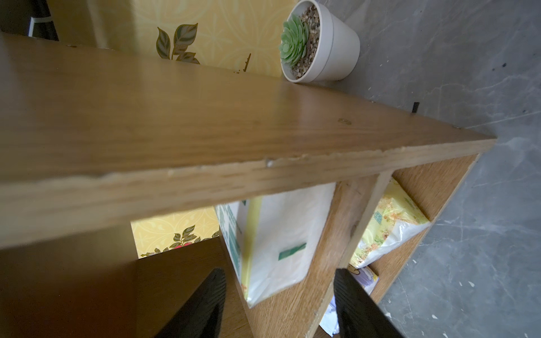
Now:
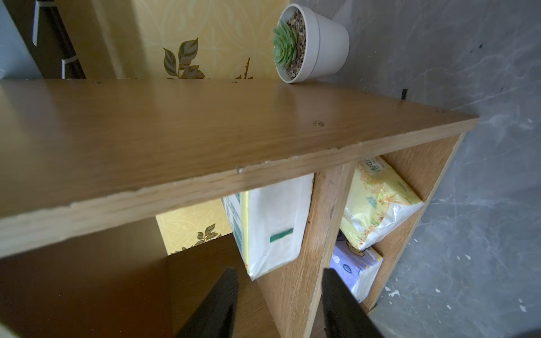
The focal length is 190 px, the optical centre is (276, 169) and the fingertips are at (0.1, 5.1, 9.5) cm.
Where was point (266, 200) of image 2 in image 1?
[282, 207]
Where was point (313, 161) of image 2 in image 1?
[354, 163]
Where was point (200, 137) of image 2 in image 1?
[205, 118]
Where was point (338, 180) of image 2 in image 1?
[370, 190]
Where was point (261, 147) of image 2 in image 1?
[289, 138]
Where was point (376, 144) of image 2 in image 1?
[416, 152]
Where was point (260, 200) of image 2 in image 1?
[274, 206]
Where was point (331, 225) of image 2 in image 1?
[351, 243]
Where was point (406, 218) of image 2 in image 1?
[410, 237]
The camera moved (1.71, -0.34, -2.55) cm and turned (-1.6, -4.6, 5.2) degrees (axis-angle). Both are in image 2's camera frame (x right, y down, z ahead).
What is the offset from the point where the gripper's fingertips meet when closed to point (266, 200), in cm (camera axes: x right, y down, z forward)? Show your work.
Match in image 1: (282, 207)
Lens distortion: small
With the camera's turn undone = (282, 207) rotated by (1.6, 4.6, -5.2) degrees = (300, 200)
Parallax in x = 300 - 266 = 34 px
Pixels from centre = 300 - 276 = 24 px
Depth = (focal length * move right - pixels from centre * move ahead) / parallax = (190 * 1.71 - 24 * (-2.55)) / 34 = (324.9 - (-61.2)) / 34 = 386.1 / 34 = 11.4 cm
Right of the camera: about -0.5 cm
Down from the camera: about 1.7 cm
Offset = (right, down, depth) - fingertips = (-0.5, 1.7, 11.4) - (0.1, 5.1, 9.5) = (-0.6, -3.4, 1.9) cm
Would closing now pinch that exact spot? no
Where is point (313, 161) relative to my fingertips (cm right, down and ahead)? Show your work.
Match in image 1: (354, 163)
Lens distortion: small
With the camera's turn undone = (354, 163) rotated by (1.6, 4.6, -5.2) degrees = (371, 149)
Parallax in x = 371 - 313 = 58 px
Pixels from centre = 371 - 276 = 95 px
Depth = (focal length * move right - pixels from centre * move ahead) / parallax = (190 * 1.71 - 95 * (-2.55)) / 58 = (324.9 - (-242.25)) / 58 = 567.15 / 58 = 9.8 cm
Right of the camera = (x - centre x) * depth / focal length = (313 - 276) * 9.8 / 190 = 1.9 cm
Down from the camera = (y - centre y) * depth / focal length = (161 - 169) * 9.8 / 190 = -0.4 cm
Offset = (right, down, depth) - fingertips = (1.9, -0.4, 9.8) - (0.1, 5.1, 9.5) = (1.8, -5.5, 0.3) cm
Would closing now pinch that exact spot? no
